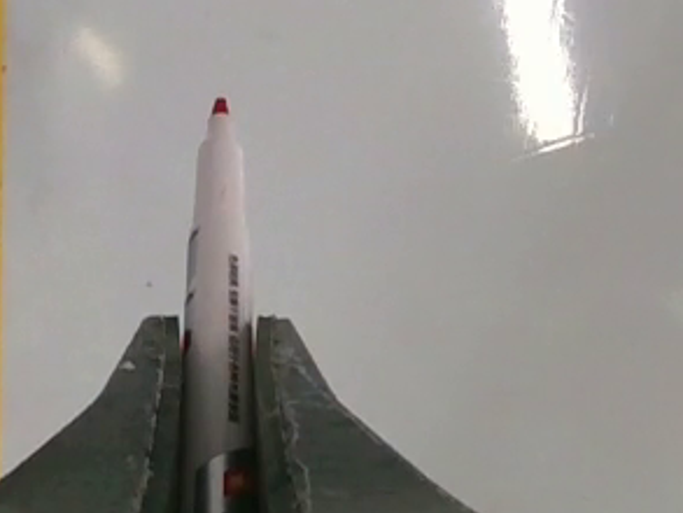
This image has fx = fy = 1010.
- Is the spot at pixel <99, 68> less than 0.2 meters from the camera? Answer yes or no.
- No
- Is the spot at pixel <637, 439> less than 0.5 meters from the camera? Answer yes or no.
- Yes
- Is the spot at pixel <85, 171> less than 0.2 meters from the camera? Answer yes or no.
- No
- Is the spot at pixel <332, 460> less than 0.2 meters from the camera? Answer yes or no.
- Yes
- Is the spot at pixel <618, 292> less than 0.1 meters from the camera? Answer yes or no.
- No
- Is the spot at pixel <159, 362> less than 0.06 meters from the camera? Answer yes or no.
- No
